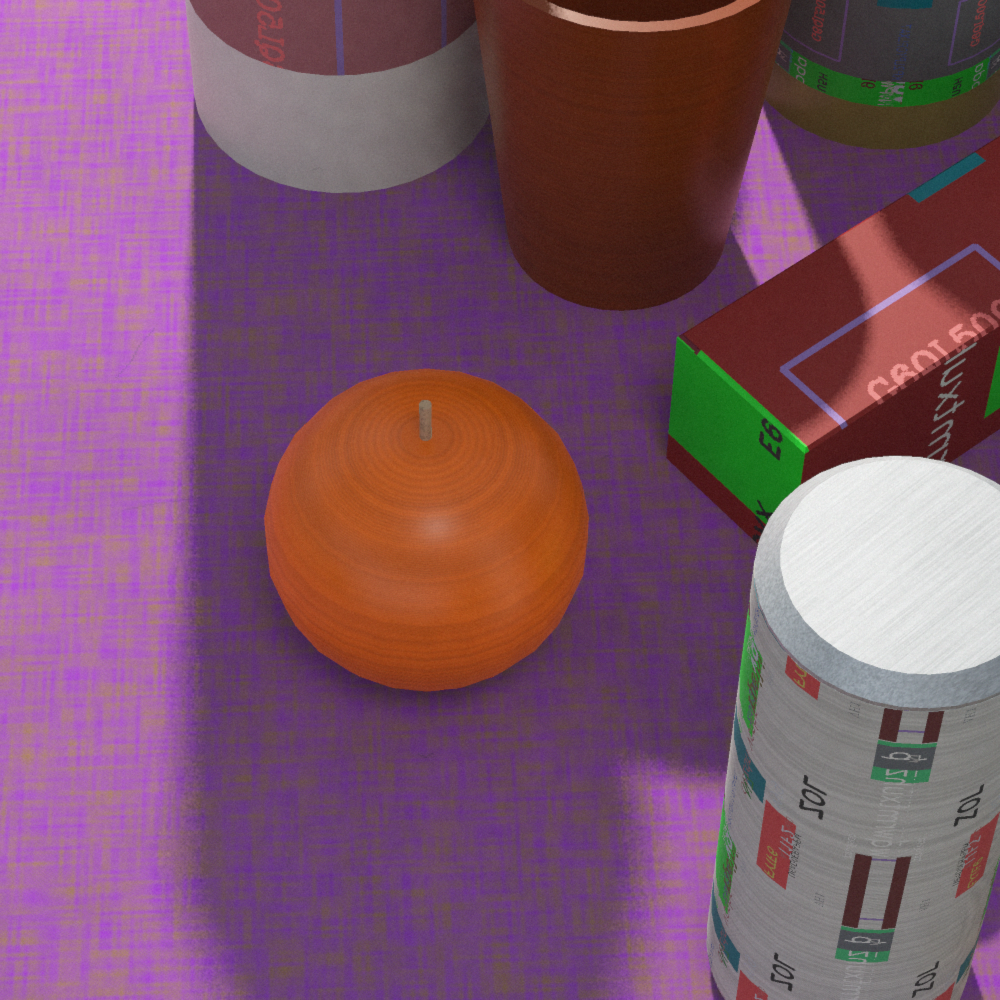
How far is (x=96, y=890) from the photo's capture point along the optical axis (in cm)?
63.2

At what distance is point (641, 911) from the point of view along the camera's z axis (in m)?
0.631

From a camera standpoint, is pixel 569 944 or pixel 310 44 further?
pixel 310 44

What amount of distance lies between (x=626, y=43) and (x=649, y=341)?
0.322ft

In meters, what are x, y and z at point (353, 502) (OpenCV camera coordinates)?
(-0.030, 0.001, 0.621)

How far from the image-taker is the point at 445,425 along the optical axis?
62.8 cm

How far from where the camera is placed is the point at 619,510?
0.694 metres

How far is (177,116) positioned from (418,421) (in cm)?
17.3

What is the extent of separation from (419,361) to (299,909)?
14.9cm

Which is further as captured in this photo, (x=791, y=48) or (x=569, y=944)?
(x=791, y=48)

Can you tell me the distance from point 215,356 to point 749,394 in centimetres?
13.6

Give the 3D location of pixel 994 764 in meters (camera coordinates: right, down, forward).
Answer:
(0.085, 0.045, 0.529)

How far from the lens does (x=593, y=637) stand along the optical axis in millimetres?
673

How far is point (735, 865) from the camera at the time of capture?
0.577 metres

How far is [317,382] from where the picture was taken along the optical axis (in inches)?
28.19

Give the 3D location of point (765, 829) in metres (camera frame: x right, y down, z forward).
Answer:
(0.048, 0.060, 0.556)

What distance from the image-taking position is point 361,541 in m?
0.620

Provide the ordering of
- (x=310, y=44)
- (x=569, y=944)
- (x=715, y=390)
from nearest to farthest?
(x=569, y=944)
(x=715, y=390)
(x=310, y=44)

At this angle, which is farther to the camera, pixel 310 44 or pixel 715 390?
pixel 310 44

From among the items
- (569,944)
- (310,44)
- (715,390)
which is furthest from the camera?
(310,44)

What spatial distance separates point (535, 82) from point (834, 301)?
0.266ft

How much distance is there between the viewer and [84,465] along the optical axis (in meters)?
0.700

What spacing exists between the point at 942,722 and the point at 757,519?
0.577 ft
